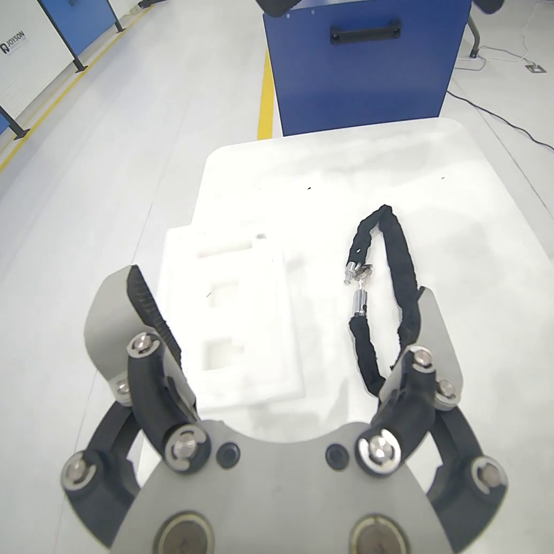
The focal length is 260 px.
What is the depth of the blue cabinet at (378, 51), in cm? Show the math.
True span ~ 39.8 cm
Edge pixels: (272, 65), (460, 41)
Apparent span = sqrt((460 - 272)**2 + (65 - 41)**2) = 190 px
Depth = focal length * true span / apparent span = 260 * 39.8 / 190 = 54.5 cm
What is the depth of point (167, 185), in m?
1.56
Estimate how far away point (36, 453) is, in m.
0.88
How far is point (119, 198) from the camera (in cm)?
156.7
